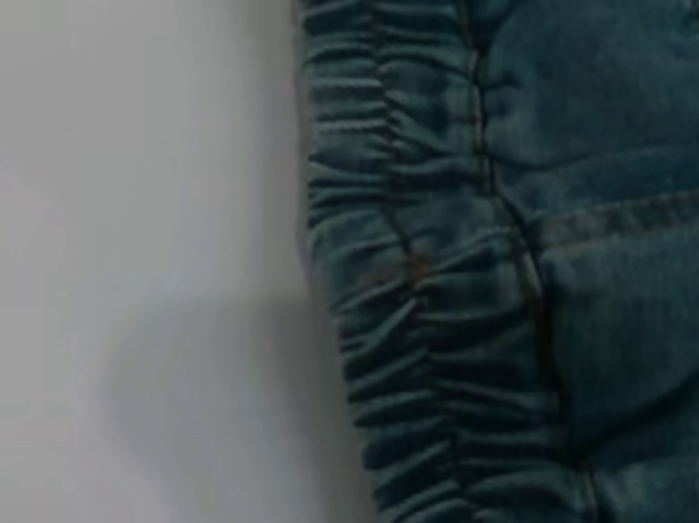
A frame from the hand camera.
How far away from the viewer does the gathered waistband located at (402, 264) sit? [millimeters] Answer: roughly 248 millimeters
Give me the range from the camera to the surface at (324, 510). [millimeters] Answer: roughly 234 millimeters
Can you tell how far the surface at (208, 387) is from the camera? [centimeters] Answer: roughly 24.4 centimeters
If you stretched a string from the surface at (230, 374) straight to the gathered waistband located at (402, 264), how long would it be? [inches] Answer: roughly 1.7 inches
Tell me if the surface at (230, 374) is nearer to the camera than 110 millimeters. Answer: no
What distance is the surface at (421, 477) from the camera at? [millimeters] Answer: roughly 229 millimeters
